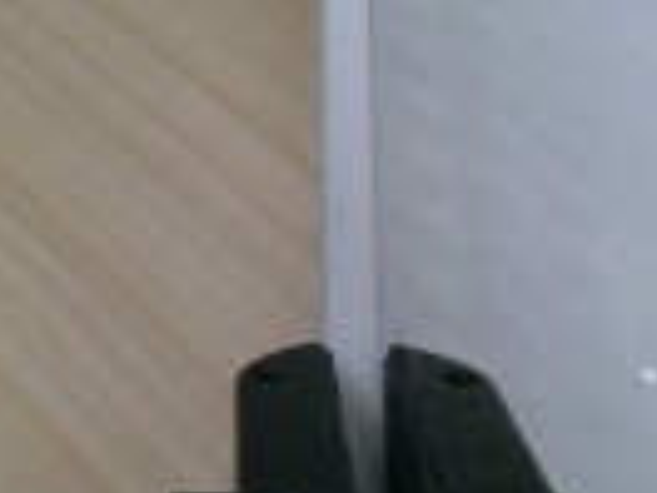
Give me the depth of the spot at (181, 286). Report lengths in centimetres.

22.7 cm, roughly.

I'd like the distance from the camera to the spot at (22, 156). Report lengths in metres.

Somewhere near 0.246 m.

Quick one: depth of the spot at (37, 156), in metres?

The spot at (37, 156) sits about 0.246 m away.

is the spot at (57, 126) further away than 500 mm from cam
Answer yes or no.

No.

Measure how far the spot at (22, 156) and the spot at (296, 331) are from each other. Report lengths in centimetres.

It comes to 7.8 cm.

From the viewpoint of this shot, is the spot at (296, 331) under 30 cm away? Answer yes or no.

Yes.

